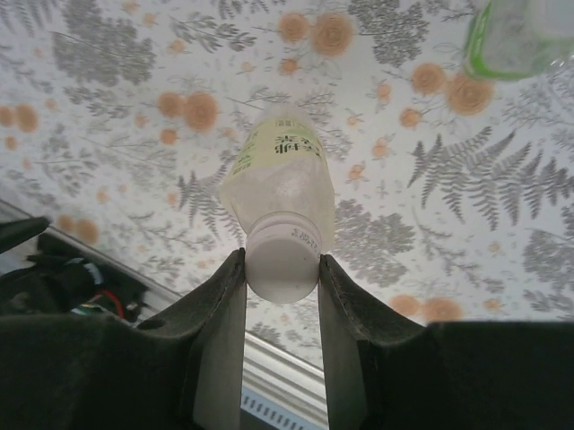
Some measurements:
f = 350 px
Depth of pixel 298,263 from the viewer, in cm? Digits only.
13.3

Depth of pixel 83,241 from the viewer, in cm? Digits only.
53.3

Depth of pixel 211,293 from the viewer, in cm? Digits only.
9.6

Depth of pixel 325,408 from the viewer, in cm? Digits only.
9.5

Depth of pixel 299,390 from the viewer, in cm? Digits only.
48.8

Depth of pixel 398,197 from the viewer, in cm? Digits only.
38.1

